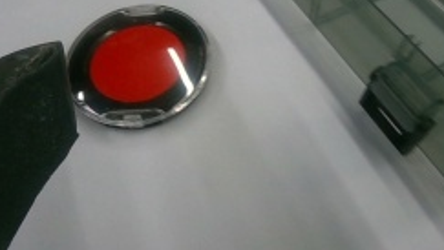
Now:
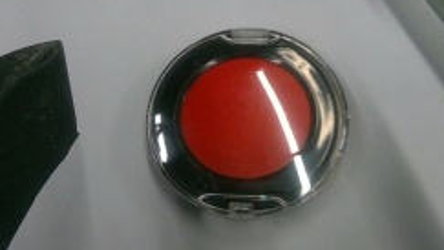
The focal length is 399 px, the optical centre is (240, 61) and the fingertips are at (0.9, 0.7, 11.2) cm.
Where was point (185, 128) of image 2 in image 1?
[93, 75]
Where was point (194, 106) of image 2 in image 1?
[100, 61]
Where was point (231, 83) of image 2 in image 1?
[127, 43]
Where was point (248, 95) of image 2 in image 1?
[141, 50]
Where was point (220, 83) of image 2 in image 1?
[119, 44]
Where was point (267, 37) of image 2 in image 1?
[155, 9]
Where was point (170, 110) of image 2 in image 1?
[81, 65]
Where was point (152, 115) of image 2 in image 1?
[69, 70]
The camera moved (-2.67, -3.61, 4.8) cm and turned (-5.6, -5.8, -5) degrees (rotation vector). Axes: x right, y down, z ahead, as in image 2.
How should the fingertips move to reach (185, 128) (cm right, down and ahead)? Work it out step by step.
Same point in image 1: (93, 75)
Lens distortion: small
Without the rotation = (93, 75) rotated by (5.6, 5.8, 5) degrees = (138, 25)
Parallax in y = 25 - 128 = -103 px
Pixels from centre = 25 - 61 = -36 px
Depth = (focal length * move down - pixels from centre * move ahead) / parallax = (399 * (-3.61) - (-36) * 4.8) / (-103) = (-1440.39 - (-172.8)) / (-103) = -1267.59 / (-103) = 12.3 cm
Right of the camera = (x - centre x) * depth / focal length = (185 - 240) * 12.3 / 399 = -1.7 cm
Down from the camera = (y - centre y) * depth / focal length = (128 - 61) * 12.3 / 399 = 2.1 cm
Offset = (right, down, depth) - fingertips = (-1.7, 2.1, 12.3) - (0.9, 0.7, 11.2) = (-2.6, 1.4, 1.1) cm
Between the fingers? maybe
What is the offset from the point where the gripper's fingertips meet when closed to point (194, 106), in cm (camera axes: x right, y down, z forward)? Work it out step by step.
Same point in image 1: (100, 61)
Lens distortion: small
Without the rotation = (100, 61) rotated by (5.6, 5.8, 5) degrees = (145, 12)
Parallax in y = 12 - 106 = -94 px
Pixels from centre = 12 - 61 = -49 px
Depth = (focal length * move down - pixels from centre * move ahead) / parallax = (399 * (-3.61) - (-49) * 4.8) / (-94) = (-1440.39 - (-235.2)) / (-94) = -1205.19 / (-94) = 12.8 cm
Right of the camera = (x - centre x) * depth / focal length = (194 - 240) * 12.8 / 399 = -1.5 cm
Down from the camera = (y - centre y) * depth / focal length = (106 - 61) * 12.8 / 399 = 1.4 cm
Offset = (right, down, depth) - fingertips = (-1.5, 1.4, 12.8) - (0.9, 0.7, 11.2) = (-2.4, 0.7, 1.6) cm
Between the fingers? maybe
